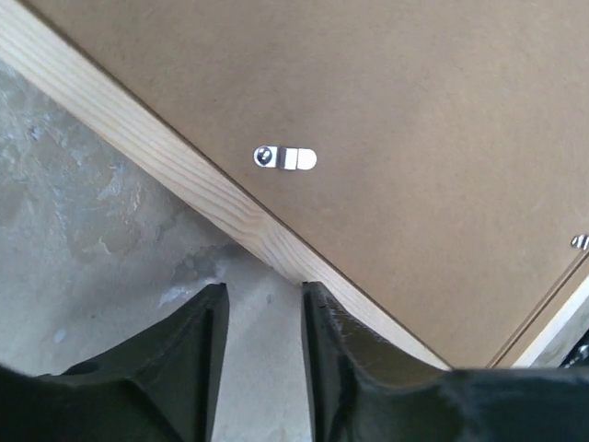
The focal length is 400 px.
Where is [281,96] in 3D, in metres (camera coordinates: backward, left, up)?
(-0.138, 0.005, 0.043)

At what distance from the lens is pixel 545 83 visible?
7.27 inches

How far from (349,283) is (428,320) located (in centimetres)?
6.0

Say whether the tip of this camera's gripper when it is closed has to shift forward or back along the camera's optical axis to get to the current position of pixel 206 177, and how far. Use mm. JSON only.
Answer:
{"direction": "back", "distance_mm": 23}

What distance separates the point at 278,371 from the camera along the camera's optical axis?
18.6 cm

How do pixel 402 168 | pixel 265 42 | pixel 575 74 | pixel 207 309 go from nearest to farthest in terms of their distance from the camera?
pixel 207 309, pixel 265 42, pixel 402 168, pixel 575 74

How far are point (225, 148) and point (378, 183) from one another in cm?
6.7

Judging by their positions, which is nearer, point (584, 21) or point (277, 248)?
point (277, 248)

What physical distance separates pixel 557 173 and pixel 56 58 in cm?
22.5

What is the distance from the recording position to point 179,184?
0.402ft

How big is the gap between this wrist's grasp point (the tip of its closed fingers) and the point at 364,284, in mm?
51

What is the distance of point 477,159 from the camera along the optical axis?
0.600ft

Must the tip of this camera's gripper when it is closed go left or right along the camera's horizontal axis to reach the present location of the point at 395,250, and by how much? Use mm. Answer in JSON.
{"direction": "right", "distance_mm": 56}

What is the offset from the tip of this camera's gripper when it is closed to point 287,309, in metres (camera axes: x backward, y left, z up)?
(-0.030, -0.008, -0.013)

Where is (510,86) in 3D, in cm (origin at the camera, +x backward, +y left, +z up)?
(-17.7, -9.6, 6.0)

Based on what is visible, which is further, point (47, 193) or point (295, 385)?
point (295, 385)

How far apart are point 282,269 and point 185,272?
0.039 meters

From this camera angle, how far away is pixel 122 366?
71 millimetres

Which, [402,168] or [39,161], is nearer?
[39,161]

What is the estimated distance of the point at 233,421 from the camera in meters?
0.184

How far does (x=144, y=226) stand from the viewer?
0.468 feet

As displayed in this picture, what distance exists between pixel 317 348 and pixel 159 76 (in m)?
0.093

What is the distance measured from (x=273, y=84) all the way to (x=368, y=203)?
0.063 m

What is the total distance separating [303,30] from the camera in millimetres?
135

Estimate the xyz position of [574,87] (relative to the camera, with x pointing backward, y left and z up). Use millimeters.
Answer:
(-193, -136, 64)

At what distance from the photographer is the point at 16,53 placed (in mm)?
99

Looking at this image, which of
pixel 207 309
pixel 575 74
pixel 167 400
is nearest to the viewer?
pixel 167 400
